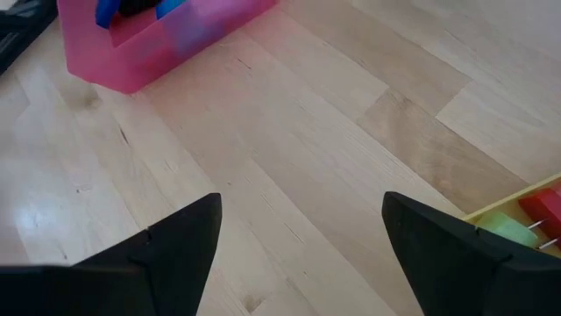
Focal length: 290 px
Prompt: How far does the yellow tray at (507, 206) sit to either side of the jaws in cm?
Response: right by 15.9

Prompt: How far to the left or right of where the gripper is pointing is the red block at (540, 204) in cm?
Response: right by 16.1

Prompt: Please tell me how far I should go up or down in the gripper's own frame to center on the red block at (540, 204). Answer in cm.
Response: down by 3.9

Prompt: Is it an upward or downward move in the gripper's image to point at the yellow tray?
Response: down

